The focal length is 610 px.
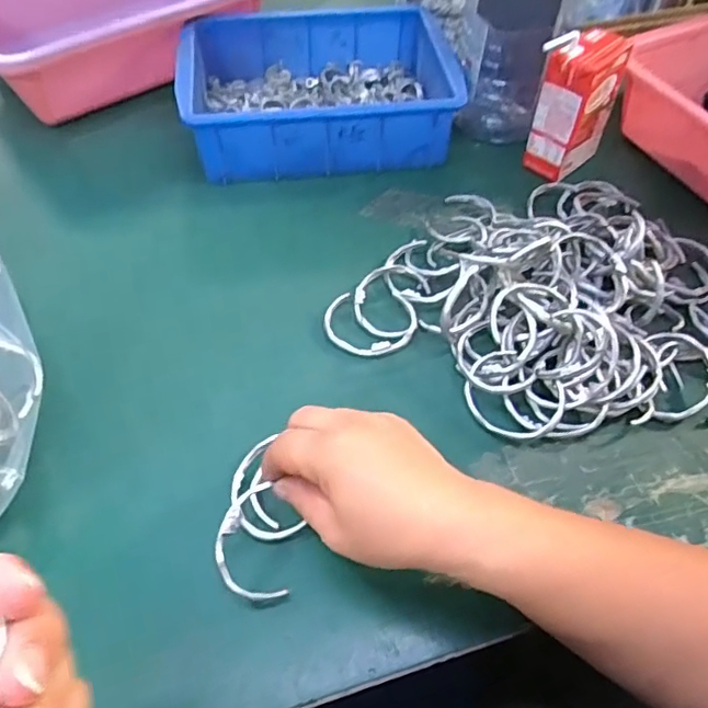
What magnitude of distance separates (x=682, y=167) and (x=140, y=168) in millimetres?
480

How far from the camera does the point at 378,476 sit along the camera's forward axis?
0.289 m

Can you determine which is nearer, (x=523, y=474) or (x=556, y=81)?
(x=523, y=474)

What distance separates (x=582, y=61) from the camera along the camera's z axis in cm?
47.2

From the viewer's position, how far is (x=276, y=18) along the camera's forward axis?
1.908ft

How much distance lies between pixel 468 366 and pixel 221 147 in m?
0.279

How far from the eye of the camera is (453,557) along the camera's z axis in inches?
11.07

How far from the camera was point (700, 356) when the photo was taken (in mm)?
420

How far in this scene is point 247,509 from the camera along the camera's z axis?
0.365 metres

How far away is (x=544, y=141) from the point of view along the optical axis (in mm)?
533

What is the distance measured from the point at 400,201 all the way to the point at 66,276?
0.915 feet

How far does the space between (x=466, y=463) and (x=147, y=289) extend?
0.881 feet

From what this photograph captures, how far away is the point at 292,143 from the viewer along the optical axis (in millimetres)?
518

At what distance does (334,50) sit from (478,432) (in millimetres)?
433

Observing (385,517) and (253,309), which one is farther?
(253,309)

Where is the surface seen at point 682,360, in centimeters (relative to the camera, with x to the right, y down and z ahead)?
(23.1, 0.4, 42.9)

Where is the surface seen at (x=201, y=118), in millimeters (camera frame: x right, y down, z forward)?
(-124, -191, 495)

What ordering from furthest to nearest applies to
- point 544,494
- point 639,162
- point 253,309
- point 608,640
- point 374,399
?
point 639,162 → point 253,309 → point 374,399 → point 544,494 → point 608,640

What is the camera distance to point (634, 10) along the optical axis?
649mm

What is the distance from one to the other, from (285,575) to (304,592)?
14 mm

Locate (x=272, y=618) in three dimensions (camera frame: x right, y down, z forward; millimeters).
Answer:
(-45, 146, 336)

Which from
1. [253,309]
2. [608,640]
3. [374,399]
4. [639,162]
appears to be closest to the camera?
[608,640]

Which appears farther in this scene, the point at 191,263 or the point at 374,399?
the point at 191,263
